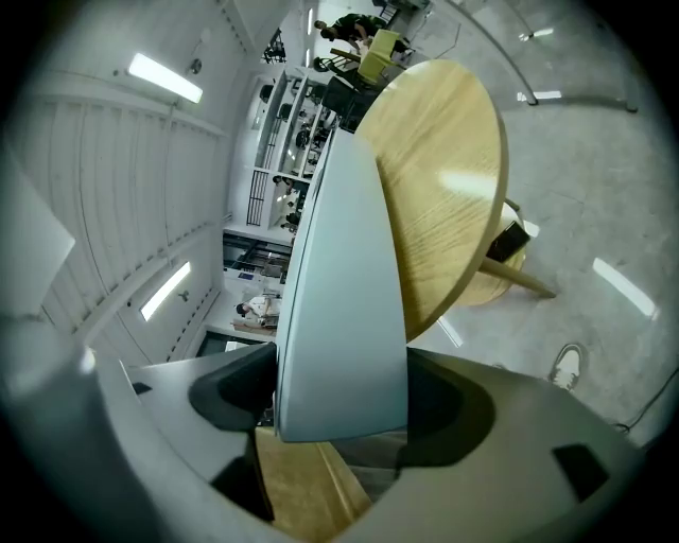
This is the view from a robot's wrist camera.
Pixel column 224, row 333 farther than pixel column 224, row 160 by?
It's 2.5 ft deeper.
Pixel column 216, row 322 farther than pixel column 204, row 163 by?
It's 3.5 ft deeper.
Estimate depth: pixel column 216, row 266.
Its depth is about 12.3 ft.
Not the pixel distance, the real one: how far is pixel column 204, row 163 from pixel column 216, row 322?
That's roughly 11.7 ft.
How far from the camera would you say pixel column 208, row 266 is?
Estimated at 11.6 ft.
